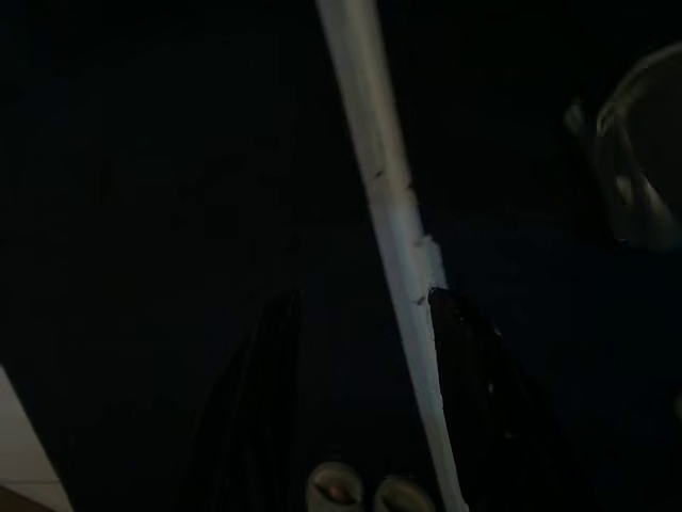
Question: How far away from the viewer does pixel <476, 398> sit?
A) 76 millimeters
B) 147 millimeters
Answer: A

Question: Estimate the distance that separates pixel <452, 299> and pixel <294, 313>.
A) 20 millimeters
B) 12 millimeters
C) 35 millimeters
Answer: C

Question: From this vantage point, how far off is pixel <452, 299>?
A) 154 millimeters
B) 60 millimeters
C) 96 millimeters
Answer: C

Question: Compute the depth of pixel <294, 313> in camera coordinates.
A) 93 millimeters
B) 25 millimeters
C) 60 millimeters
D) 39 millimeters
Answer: A

